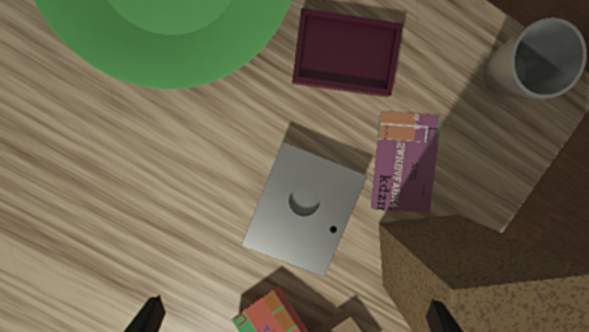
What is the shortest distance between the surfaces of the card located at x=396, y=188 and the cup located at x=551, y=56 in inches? 1.8
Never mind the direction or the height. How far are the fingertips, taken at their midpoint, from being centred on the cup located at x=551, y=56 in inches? 8.7
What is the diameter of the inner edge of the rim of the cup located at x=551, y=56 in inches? 2.0
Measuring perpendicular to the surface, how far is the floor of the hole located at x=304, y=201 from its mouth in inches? 0.3
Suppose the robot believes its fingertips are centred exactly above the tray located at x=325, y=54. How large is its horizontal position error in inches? 5.6
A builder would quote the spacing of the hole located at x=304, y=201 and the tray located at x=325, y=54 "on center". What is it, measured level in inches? 4.9
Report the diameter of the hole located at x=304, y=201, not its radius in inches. 1.0
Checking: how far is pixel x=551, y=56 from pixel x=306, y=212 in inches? 9.0
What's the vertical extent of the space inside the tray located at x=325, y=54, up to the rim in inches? 0.3
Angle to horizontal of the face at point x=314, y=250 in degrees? 0
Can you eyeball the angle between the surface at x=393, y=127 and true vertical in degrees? 90
